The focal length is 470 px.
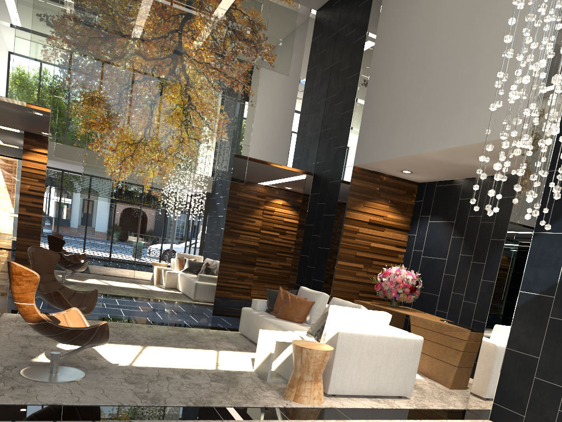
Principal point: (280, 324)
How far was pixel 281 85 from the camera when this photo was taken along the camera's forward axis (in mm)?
8095

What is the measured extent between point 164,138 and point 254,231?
16.1ft

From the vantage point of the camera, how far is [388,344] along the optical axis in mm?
4712

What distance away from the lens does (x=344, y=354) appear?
4.53 meters

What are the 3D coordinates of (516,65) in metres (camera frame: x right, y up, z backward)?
(2.37, 2.61, -4.77)

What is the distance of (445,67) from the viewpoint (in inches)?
225

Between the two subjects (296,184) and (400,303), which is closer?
(400,303)

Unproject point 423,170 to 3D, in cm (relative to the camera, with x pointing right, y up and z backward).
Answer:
(208, 226, -692)

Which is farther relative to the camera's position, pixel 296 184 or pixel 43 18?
pixel 296 184

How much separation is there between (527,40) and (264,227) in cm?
893

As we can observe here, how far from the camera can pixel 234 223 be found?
11256 mm

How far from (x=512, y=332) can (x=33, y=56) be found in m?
6.45

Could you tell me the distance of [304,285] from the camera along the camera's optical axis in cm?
861

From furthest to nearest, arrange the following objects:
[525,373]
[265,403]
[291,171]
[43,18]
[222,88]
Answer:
[291,171] > [222,88] > [43,18] > [525,373] > [265,403]

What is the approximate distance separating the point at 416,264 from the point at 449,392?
2881mm

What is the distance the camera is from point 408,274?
7.13m

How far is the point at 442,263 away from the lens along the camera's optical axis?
287 inches

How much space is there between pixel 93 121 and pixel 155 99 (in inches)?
35.5

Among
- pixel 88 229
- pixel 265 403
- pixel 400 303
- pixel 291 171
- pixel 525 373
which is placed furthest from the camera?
pixel 291 171

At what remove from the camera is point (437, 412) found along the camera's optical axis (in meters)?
4.70

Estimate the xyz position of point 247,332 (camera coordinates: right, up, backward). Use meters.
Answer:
(-0.47, -0.11, -6.71)

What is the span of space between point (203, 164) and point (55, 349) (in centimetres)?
362

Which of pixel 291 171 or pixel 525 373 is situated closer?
pixel 525 373
